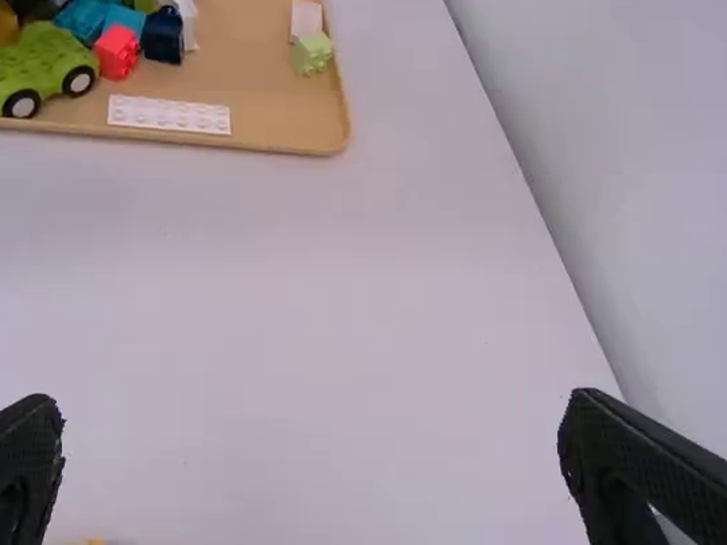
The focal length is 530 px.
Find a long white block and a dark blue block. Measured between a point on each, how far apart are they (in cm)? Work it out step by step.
Long white block: pixel (168, 116), depth ≈ 42.5 cm
Dark blue block: pixel (163, 34), depth ≈ 44.5 cm
Gap across the image ≈ 7.4 cm
Depth gap = 44.5 - 42.5 = 2.0 cm
Distance = √(gap across the image² + depth gap²) = √(7.4² + 2.0²) = 7.7 cm
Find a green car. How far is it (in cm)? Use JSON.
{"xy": [24, 66], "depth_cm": 39.4}
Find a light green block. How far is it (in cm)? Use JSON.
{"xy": [313, 53], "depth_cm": 49.3}
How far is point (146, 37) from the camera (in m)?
0.446
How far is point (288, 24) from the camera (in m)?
0.548
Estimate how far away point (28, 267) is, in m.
0.342
